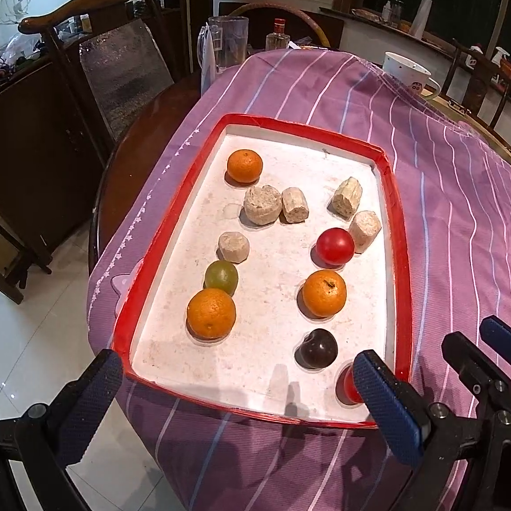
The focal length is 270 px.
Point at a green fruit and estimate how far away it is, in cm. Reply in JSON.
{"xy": [221, 274], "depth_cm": 19.9}
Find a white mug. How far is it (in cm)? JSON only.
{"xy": [398, 65], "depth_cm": 33.7}
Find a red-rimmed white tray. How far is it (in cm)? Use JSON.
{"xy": [250, 374], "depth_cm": 18.6}
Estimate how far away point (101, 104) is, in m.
0.489
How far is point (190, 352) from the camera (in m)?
0.193
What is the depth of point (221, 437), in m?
0.167
